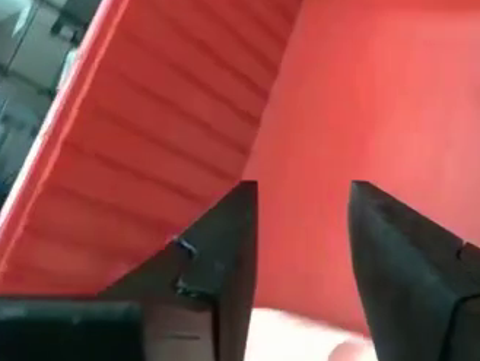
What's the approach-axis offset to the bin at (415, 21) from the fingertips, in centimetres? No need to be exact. 35
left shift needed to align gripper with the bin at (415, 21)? No
